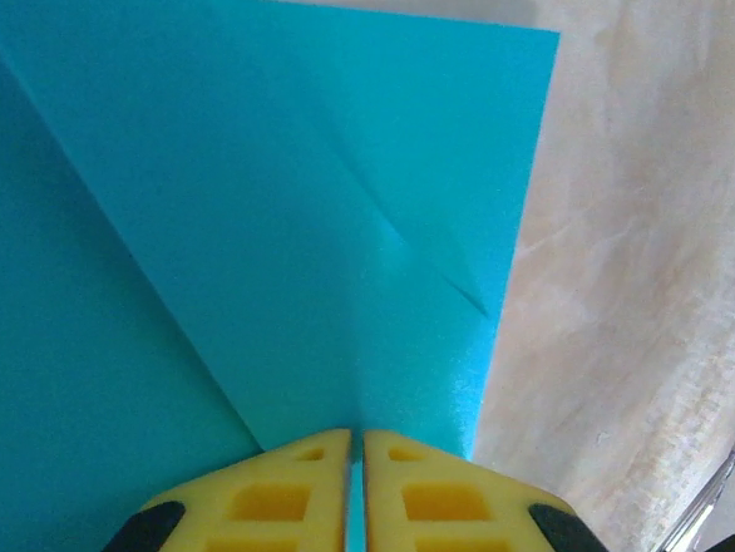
### Compare the depth of the paper at x=336, y=193 and the surface at x=657, y=65; which is closer to the camera?
Options: the paper at x=336, y=193 | the surface at x=657, y=65
the paper at x=336, y=193

### what is distance of the surface at x=546, y=344 to the camera
Options: 3.6 inches | 5.4 inches | 8.0 inches | 2.4 inches
5.4 inches

### Less than 1.4 inches between the lens and the surface at x=304, y=408?
Options: No | Yes
No

### Please identify which of the surface at x=424, y=34 and the surface at x=677, y=245 is nearest the camera.
Options: the surface at x=424, y=34 | the surface at x=677, y=245
the surface at x=424, y=34

### How far is the surface at x=374, y=379 from where the picture was taken?
Options: 7.4 inches | 3.6 inches | 5.2 inches | 10.7 inches
3.6 inches

